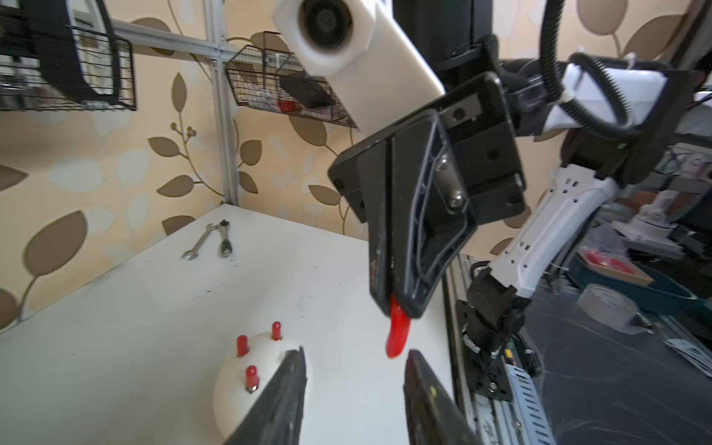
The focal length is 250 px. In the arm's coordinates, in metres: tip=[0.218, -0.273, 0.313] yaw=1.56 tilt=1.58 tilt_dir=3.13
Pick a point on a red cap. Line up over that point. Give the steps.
Red cap: pixel (243, 348)
Going straight down, the gripper lands: below the image
Error right in the image: about -0.110 m
Error up in the image: about 0.133 m
Image right, in the arm's axes = (cos(yaw), sin(yaw)) = (cos(1.56), sin(1.56)) = (0.011, 1.000)
Image up, in the arm's axes = (-sin(yaw), cos(yaw)) = (-1.000, 0.011)
Move = error right * image right + error up * image up = -0.110 * (0.011, 1.000) + 0.133 * (-1.000, 0.011) = (-0.134, -0.109) m
New position = tip + move = (0.218, -0.273) + (-0.134, -0.109) = (0.084, -0.382) m
Length of the move = sqrt((-0.134)^2 + (-0.109)^2) = 0.173 m
Lined up to begin with (within 0.02 m)? 0.173 >= 0.02, so no
